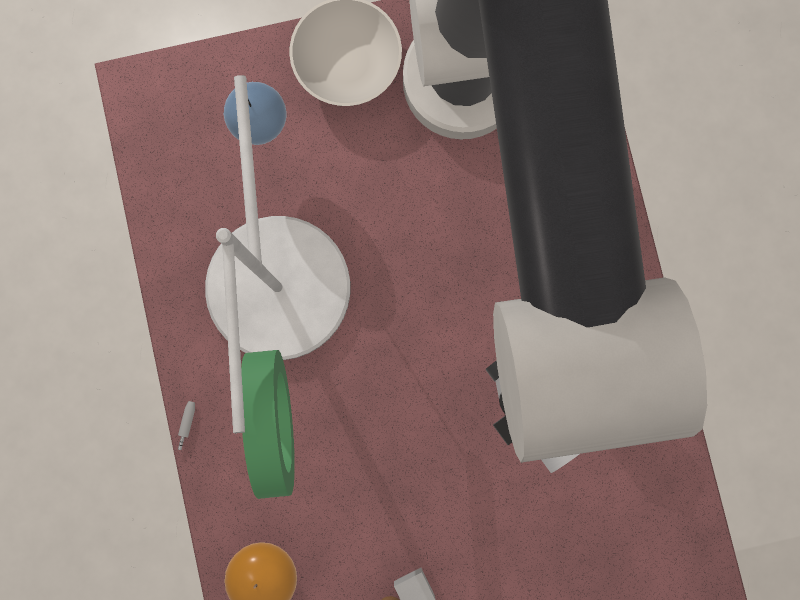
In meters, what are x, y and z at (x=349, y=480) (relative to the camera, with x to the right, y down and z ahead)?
(-0.051, 0.181, 1.003)

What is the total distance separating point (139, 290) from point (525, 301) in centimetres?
124.2

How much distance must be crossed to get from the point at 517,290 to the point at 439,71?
0.856 feet

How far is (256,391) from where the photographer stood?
708mm

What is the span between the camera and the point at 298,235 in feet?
3.33

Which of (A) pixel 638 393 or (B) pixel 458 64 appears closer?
(A) pixel 638 393

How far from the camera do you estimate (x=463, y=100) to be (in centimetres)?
99.0

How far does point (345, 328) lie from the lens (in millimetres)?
1019

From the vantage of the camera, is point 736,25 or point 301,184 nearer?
point 301,184

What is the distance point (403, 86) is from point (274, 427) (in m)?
0.46

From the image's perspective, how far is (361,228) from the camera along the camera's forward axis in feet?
3.38

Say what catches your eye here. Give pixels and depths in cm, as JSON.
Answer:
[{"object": "plug", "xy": [186, 422], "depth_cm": 99.9}]

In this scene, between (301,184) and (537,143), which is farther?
(301,184)

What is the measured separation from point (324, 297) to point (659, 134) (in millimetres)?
940

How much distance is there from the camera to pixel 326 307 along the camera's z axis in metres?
1.01

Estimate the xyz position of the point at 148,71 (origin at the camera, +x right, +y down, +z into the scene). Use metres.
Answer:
(-0.264, -0.240, 1.047)

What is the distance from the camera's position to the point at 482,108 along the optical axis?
1007mm

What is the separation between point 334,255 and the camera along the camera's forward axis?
3.322ft
